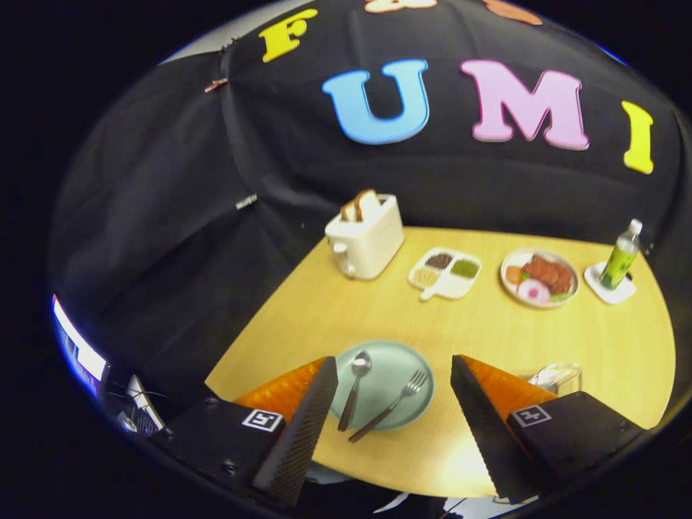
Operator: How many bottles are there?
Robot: There is one bottle.
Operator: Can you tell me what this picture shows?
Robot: A two-fingered gripper reaches over a table set with a toaster, several dishes, some cutlery and a bottle, in front of a black cloth decorated with colorful letters.
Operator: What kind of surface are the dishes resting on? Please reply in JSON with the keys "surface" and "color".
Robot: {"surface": "table", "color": "light wood"}
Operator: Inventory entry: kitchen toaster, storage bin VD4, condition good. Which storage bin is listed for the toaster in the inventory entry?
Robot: Bin VD4
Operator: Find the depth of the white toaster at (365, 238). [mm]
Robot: 554 millimetres.
